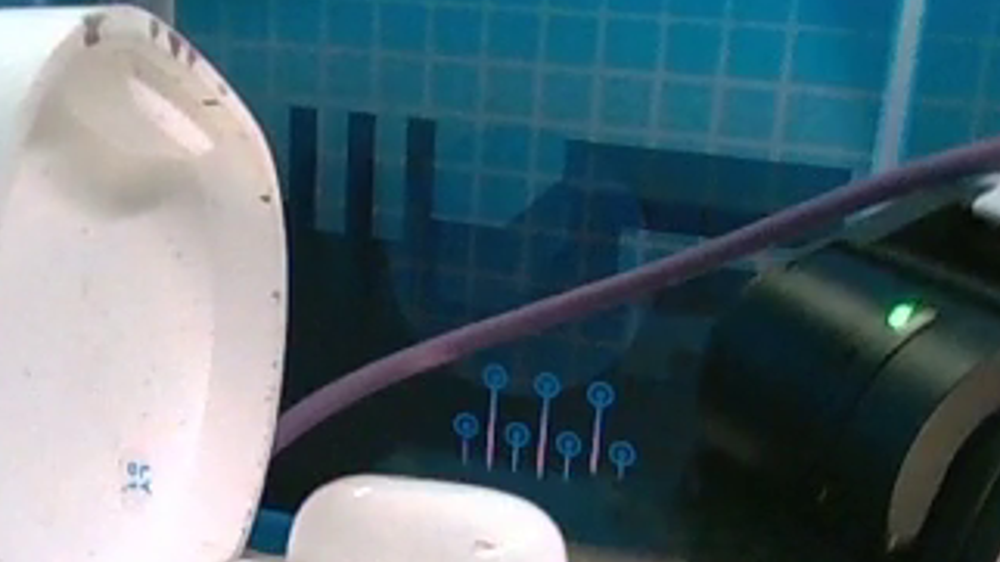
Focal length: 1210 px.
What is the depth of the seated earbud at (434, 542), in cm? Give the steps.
Real size ≈ 2.0 cm
Edges: (294, 531), (567, 554)
Size in the image = √((567 - 294)² + (554 - 531)²) = 274 px
Depth = focal length × real size / size in the image = 1210 × 2.0 / 274 = 8.8 cm
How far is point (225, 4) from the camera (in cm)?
82.3
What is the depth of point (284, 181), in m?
0.85
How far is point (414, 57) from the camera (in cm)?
78.9
